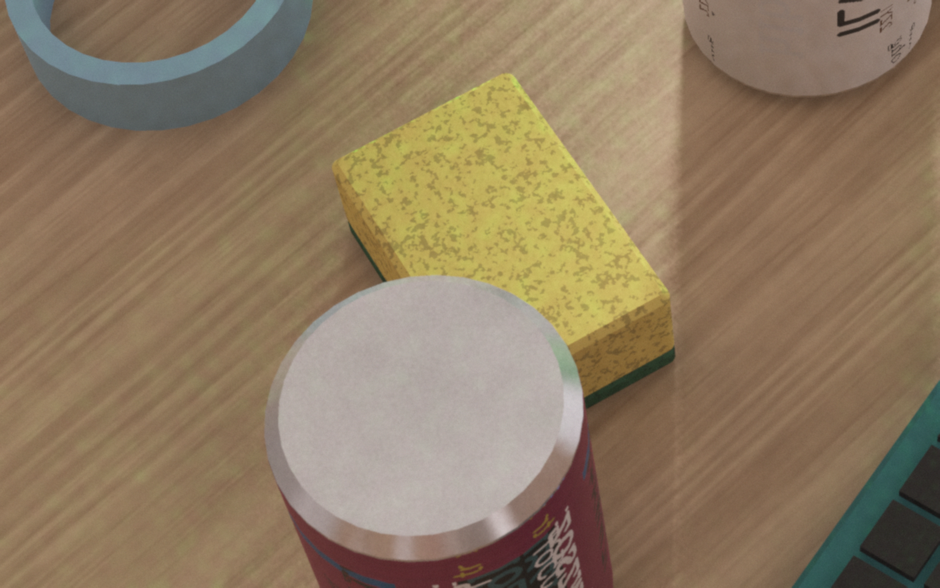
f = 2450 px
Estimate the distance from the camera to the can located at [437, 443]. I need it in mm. I'd say 554 millimetres.
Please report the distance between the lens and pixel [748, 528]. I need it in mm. 655 millimetres from the camera.
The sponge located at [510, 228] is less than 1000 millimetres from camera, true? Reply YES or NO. YES
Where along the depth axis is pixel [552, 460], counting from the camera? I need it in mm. I'd estimate 550 millimetres.
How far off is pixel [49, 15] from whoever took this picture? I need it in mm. About 772 millimetres.
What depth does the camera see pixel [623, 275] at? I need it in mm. Roughly 659 millimetres.
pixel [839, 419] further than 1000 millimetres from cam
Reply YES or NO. NO
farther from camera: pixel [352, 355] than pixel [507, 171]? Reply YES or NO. NO
